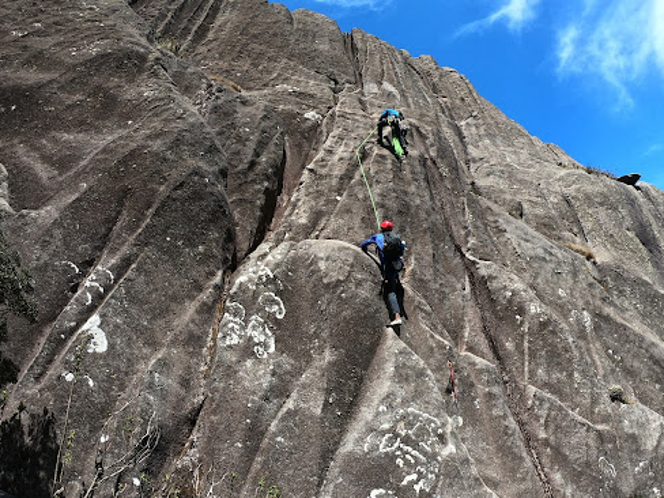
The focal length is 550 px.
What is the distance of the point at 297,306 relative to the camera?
16084mm

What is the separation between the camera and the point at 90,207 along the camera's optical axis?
16765 mm

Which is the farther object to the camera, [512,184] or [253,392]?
[512,184]

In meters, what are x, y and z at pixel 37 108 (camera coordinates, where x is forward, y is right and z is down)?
(19.21, -10.01, -4.80)

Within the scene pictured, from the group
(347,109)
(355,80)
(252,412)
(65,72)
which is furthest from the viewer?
(355,80)

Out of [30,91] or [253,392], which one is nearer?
[253,392]

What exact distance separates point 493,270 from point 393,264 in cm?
552

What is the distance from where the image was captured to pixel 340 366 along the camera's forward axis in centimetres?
1478

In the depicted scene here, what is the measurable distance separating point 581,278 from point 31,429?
19.5 meters

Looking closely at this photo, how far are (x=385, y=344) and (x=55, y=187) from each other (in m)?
11.1

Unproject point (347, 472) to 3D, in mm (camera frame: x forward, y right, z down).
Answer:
(13136, 379, 5264)

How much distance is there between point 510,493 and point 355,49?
94.7 feet

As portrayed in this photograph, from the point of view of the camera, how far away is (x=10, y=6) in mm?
22696

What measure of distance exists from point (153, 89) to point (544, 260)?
1643 centimetres

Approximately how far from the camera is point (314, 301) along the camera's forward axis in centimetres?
1602

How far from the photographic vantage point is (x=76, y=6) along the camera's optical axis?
23.5 m

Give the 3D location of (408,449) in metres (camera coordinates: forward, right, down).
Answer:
(13.26, 1.85, 4.79)

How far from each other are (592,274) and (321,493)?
55.4 ft

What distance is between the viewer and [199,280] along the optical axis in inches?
648

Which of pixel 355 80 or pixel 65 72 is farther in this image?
pixel 355 80

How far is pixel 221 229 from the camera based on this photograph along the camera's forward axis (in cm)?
1768

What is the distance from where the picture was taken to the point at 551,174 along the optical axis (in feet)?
107

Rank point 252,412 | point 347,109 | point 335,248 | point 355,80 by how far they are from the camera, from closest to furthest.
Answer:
point 252,412 < point 335,248 < point 347,109 < point 355,80
